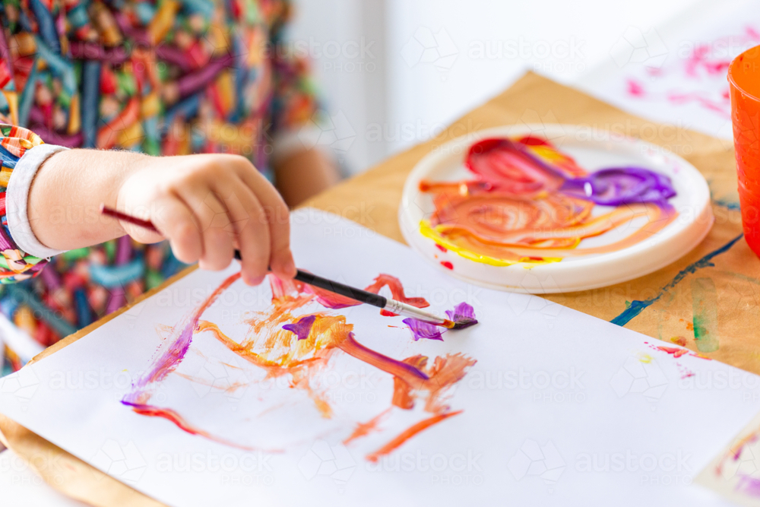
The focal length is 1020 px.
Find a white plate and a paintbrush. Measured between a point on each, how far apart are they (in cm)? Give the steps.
White plate: pixel (579, 266), depth ≈ 49.4 cm
Paintbrush: pixel (331, 283), depth ≈ 48.1 cm
Difference across the image ≈ 11.9 cm
Depth difference = 49.4 - 48.1 = 1.3 cm
Straight-line distance = sqrt(difference across the image^2 + depth difference^2) = sqrt(11.9^2 + 1.3^2) = 12.0 cm
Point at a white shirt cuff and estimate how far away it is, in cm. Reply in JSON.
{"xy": [22, 199], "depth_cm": 48.0}
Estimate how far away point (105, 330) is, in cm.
48.1
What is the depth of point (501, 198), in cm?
56.3
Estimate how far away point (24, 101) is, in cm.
58.1
